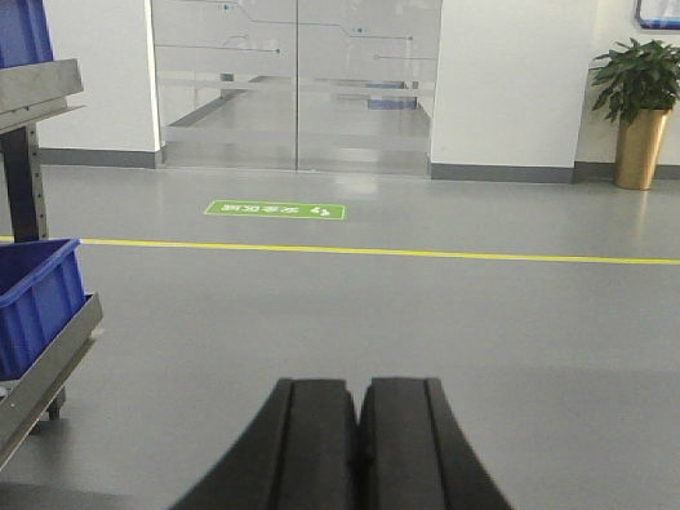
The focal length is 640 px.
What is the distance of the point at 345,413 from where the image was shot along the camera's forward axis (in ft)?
0.376

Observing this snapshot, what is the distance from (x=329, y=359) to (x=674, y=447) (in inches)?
37.90

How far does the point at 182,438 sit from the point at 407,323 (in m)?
0.913

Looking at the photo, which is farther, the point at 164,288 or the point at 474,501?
the point at 164,288

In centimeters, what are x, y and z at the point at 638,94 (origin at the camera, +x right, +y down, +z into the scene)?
(183.8, -98.8, 388.0)

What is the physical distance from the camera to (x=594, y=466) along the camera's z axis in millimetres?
1548

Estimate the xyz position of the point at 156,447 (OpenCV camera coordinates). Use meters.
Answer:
(-0.444, 0.467, 1.562)

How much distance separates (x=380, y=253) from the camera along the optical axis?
9.379ft

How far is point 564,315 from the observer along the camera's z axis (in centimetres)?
232.1

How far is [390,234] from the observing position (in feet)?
10.227

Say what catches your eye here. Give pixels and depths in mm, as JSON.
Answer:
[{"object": "blue bin", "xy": [0, 306], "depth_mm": 1134}, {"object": "metal rack", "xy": [26, 402], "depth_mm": 1167}]

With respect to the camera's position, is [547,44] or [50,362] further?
[547,44]

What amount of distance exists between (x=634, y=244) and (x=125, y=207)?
2.602 m

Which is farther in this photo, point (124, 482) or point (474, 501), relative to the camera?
point (124, 482)

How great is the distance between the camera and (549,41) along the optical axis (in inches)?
154.48

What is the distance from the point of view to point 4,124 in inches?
42.35

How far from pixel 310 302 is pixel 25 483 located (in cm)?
113.5

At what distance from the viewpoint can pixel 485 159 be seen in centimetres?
416.4
